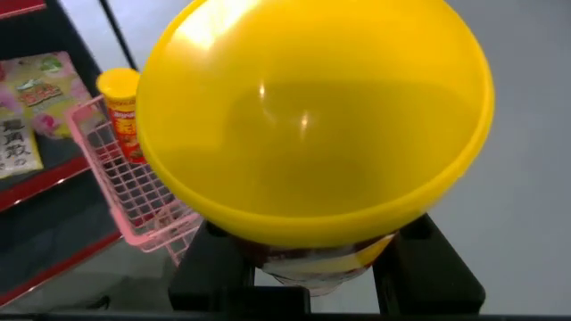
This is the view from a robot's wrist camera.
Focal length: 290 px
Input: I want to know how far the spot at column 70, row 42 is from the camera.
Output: About 78.4 cm.
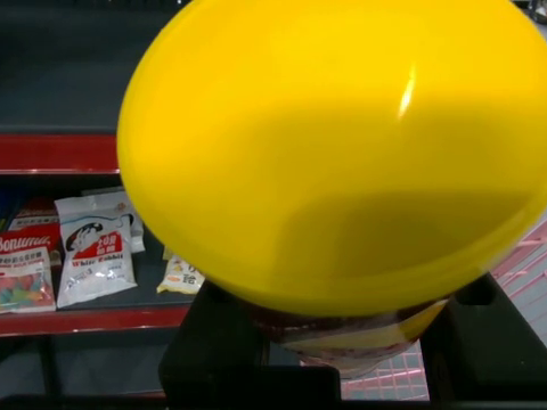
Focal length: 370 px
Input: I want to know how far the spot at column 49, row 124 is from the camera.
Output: About 40.0 cm.
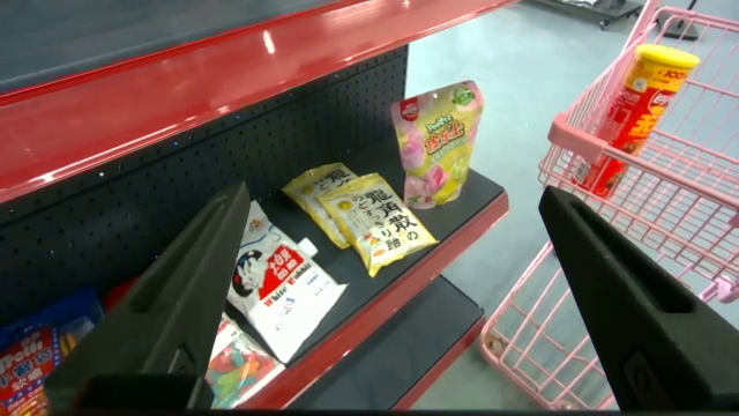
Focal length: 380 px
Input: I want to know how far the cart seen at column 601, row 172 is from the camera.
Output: About 53.5 cm.
